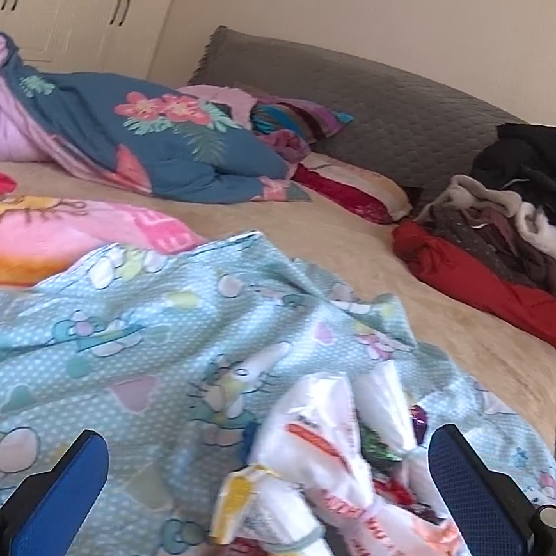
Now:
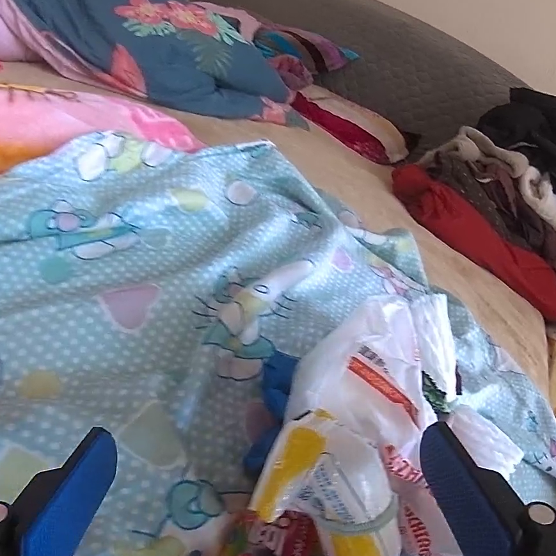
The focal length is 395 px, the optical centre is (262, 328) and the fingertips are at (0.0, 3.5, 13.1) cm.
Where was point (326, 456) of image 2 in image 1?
[255, 496]
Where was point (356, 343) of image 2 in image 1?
[289, 414]
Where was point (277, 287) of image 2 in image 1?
[256, 369]
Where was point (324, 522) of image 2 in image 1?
[266, 546]
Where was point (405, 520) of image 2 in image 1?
[354, 550]
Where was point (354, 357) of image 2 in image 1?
[292, 424]
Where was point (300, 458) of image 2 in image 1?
[238, 498]
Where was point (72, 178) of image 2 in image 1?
[86, 288]
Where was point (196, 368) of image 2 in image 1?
[183, 439]
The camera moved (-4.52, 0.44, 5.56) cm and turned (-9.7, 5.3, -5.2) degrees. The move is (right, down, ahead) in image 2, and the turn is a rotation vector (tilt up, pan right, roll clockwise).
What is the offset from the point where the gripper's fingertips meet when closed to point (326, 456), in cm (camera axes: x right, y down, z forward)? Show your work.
Same point in image 1: (255, 496)
Lens distortion: small
Corrected for the turn = (255, 496) rotated by (9.7, -5.3, 5.2) degrees = (208, 420)
Shift in x = 208 - 326 = -118 px
Pixels from centre = 208 - 262 = -54 px
Depth = (focal length * move right - pixels from centre * move ahead) / shift = (395 * (-4.52) - (-54) * 5.56) / (-118) = (-1785.4 - (-300.24)) / (-118) = -1485.16 / (-118) = 12.6 cm
Right of the camera ~ 2.1 cm
Down from the camera ~ 4.3 cm
Offset = (right, down, depth) - fingertips = (2.1, 4.3, 12.6) - (0.0, 3.5, 13.1) = (2.1, 0.8, -0.5) cm
Between the fingers? maybe
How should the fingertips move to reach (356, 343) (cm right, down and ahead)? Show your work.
Same point in image 1: (289, 414)
Lens distortion: small
Corrected for the turn = (289, 414) rotated by (9.7, -5.3, 5.2) degrees = (247, 346)
Shift in x = 247 - 356 = -109 px
Pixels from centre = 247 - 262 = -15 px
Depth = (focal length * move right - pixels from centre * move ahead) / shift = (395 * (-4.52) - (-15) * 5.56) / (-109) = (-1785.4 - (-83.4)) / (-109) = -1702 / (-109) = 15.6 cm
Right of the camera = (x - centre x) * depth / focal length = (356 - 262) * 15.6 / 395 = 3.7 cm
Down from the camera = (y - centre y) * depth / focal length = (343 - 328) * 15.6 / 395 = 0.6 cm
Offset = (right, down, depth) - fingertips = (3.7, 0.6, 15.6) - (0.0, 3.5, 13.1) = (3.7, -2.9, 2.5) cm
Between the fingers? no
